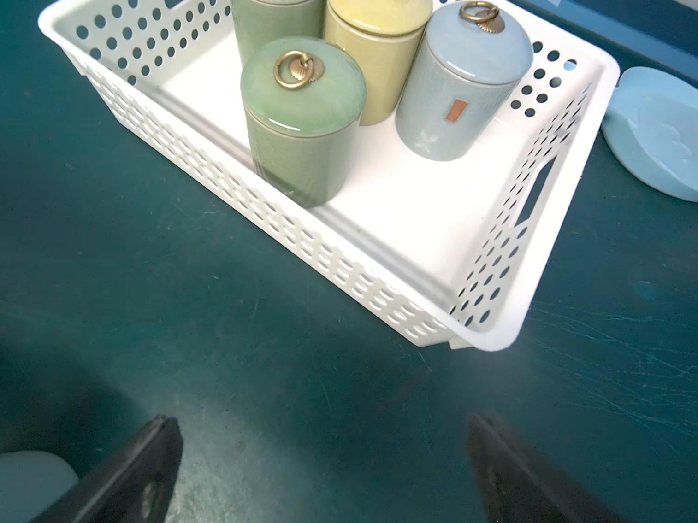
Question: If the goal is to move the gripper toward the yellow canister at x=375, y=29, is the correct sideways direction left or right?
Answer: right

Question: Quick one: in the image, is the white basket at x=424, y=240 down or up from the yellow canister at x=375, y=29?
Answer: down

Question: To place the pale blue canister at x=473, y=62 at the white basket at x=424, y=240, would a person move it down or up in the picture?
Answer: down

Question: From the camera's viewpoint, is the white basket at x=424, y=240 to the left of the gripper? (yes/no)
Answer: No.

